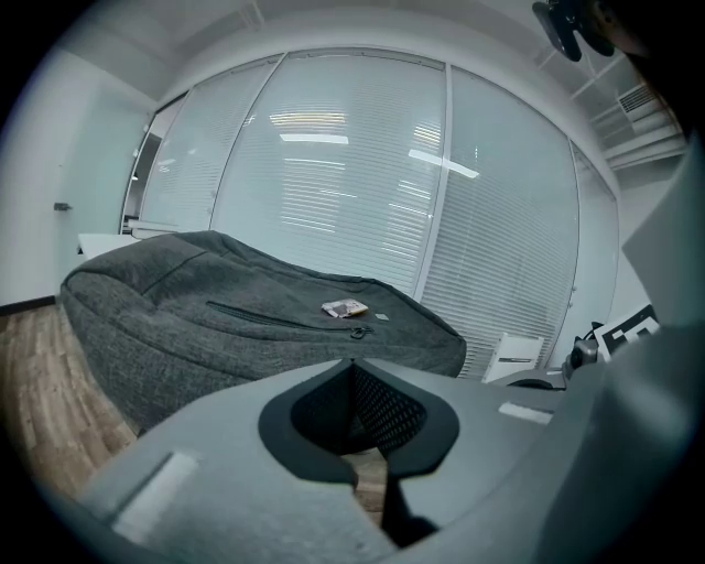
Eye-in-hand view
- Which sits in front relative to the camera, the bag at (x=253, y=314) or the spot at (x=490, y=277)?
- The bag at (x=253, y=314).
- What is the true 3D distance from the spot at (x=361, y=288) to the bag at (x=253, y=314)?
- Around 27.3 cm.
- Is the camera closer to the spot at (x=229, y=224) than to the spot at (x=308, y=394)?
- No.
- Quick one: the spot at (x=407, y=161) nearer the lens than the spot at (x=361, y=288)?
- No.
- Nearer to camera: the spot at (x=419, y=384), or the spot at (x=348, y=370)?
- The spot at (x=419, y=384).
